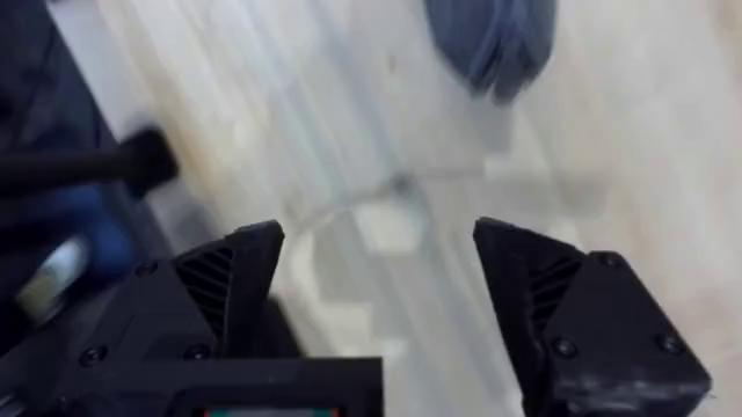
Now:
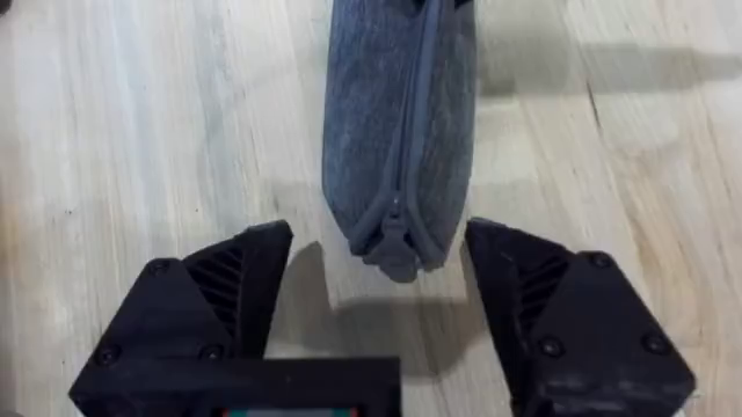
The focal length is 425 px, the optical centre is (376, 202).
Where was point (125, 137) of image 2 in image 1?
[250, 48]
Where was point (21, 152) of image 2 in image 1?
[173, 85]
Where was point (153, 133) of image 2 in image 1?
[271, 38]
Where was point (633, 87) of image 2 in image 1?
out of view
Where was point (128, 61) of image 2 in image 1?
out of view
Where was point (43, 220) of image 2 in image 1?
[213, 133]
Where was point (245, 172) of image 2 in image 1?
[357, 47]
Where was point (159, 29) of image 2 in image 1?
out of view
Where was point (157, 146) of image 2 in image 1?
[278, 48]
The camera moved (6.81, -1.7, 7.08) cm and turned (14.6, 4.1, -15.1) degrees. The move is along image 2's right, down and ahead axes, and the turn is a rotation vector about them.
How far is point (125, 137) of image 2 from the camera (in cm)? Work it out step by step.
Same point in image 1: (250, 48)
Lens distortion: small
Corrected for the turn = (250, 48) rotated by (-14.6, -4.1, 15.1) degrees = (255, 130)
Disparity in x = 255 - 125 = 130 px
Pixels from centre = 255 - 376 = -121 px
Depth = (focal length · move right - pixels from centre · move ahead) / disparity = (425 · 6.81 - (-121) · 7.08) / 130 = (2894.25 - (-856.68)) / 130 = 3750.93 / 130 = 28.9 cm
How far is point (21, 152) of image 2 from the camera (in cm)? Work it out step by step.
Same point in image 1: (173, 85)
Lens distortion: small
Corrected for the turn = (173, 85) rotated by (-14.6, -4.1, 15.1) degrees = (170, 142)
Disparity in x = 170 - 21 = 149 px
Pixels from centre = 170 - 376 = -206 px
Depth = (focal length · move right - pixels from centre · move ahead) / disparity = (425 · 6.81 - (-206) · 7.08) / 149 = (2894.25 - (-1458.48)) / 149 = 4352.73 / 149 = 29.2 cm
